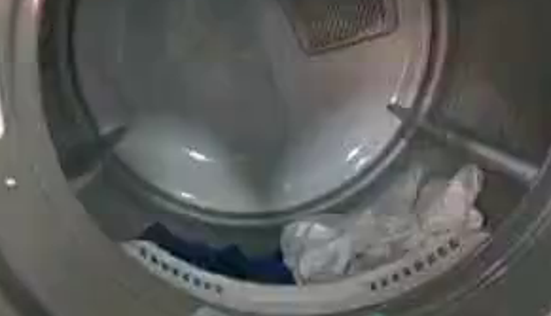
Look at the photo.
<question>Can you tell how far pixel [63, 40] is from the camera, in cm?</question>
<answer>I'd say 8.2 cm.</answer>
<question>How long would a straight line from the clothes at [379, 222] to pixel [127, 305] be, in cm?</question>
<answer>It comes to 3.3 cm.</answer>
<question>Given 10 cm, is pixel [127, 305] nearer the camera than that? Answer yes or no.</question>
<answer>Yes.</answer>
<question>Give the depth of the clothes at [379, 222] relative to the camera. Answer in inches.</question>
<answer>It's roughly 2.6 in from the lens.</answer>
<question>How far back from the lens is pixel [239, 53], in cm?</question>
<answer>Maybe 8.8 cm.</answer>
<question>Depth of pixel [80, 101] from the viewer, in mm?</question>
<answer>About 84 mm from the camera.</answer>
